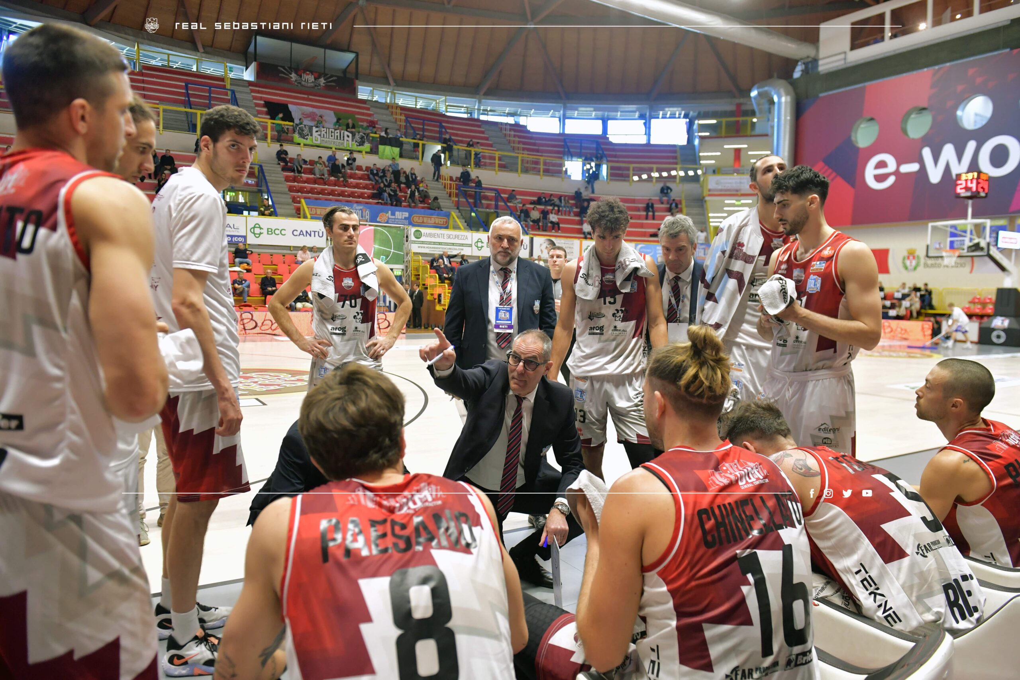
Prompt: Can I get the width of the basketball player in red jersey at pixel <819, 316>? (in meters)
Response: Approx. 0.553 m.

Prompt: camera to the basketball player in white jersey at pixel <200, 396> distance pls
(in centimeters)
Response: Approx. 243.3 cm.

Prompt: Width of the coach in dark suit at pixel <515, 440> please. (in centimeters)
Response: Approx. 58.9 cm.

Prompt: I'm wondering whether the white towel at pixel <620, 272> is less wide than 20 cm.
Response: No.

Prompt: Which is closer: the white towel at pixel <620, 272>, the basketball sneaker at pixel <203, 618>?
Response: The basketball sneaker.

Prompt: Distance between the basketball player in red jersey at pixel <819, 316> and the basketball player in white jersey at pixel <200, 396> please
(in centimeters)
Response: Approx. 256.2 cm.

